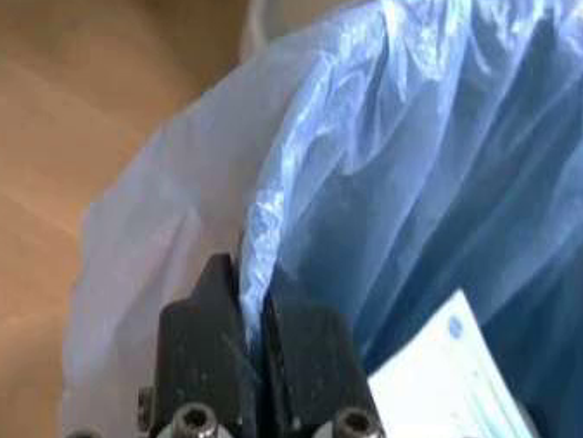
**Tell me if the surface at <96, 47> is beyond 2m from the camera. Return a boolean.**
false

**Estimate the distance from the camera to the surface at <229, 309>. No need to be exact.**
about 0.11m

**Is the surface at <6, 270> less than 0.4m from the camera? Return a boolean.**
false

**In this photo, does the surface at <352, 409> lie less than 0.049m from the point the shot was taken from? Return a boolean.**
false

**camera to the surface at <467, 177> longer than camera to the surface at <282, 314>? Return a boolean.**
true

